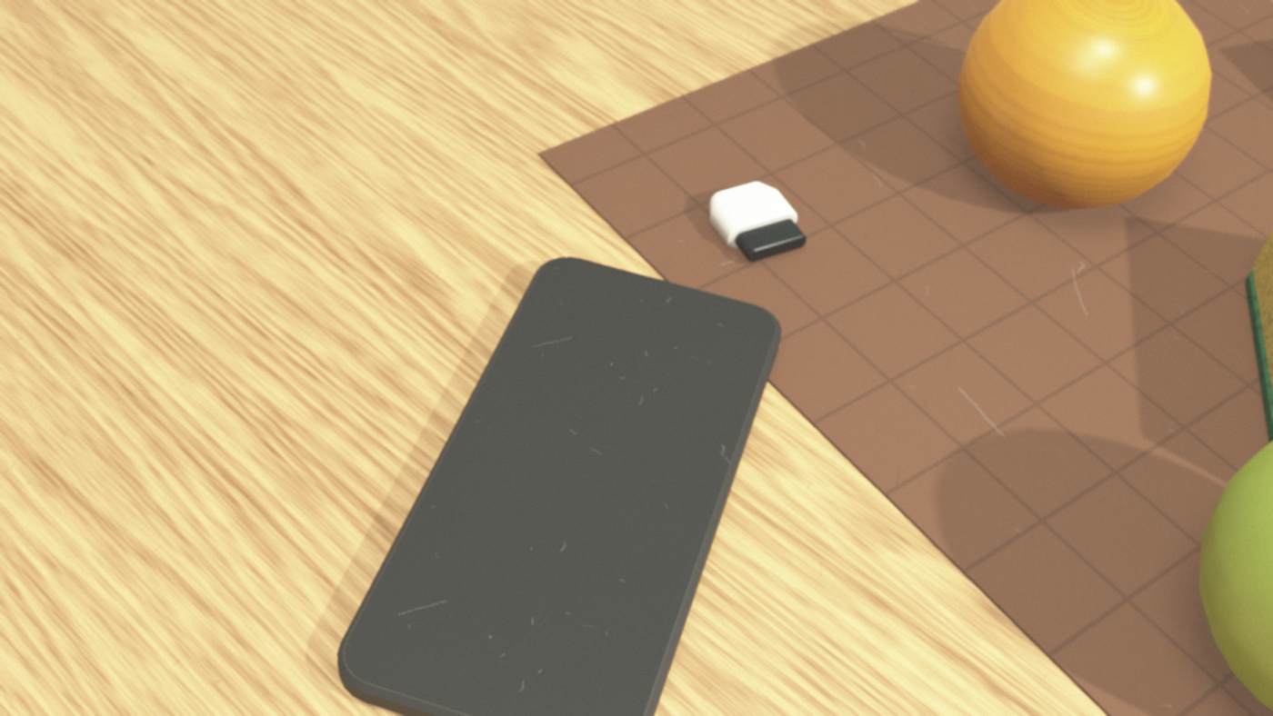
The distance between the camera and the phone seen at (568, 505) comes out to 38.5 cm.
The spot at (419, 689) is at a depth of 34.6 cm.
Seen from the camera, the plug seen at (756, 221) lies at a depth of 46.5 cm.
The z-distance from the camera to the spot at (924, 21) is 56.5 cm.
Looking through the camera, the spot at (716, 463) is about 39.8 cm away.
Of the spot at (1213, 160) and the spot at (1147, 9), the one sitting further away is the spot at (1213, 160).
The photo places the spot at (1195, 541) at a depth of 40.2 cm.
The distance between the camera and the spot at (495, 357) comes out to 41.9 cm.
